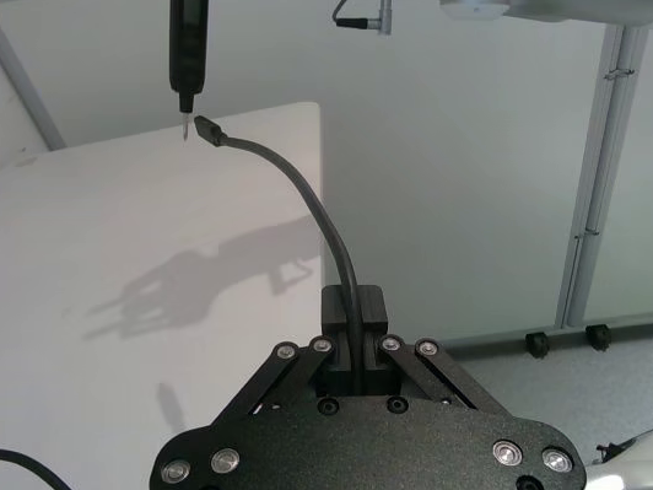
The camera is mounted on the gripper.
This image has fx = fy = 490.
Of the two, the spot at pixel column 42, row 37 and the spot at pixel column 500, row 241, the one nearest the camera is the spot at pixel column 42, row 37.
The camera sees the spot at pixel column 198, row 66 at a depth of 14 inches.
Of the spot at pixel column 53, row 423 and the spot at pixel column 518, row 426, the one farther from the camera is the spot at pixel column 53, row 423.
The estimated distance from the spot at pixel column 524, row 231 to the spot at pixel column 500, row 241 is 2 inches.
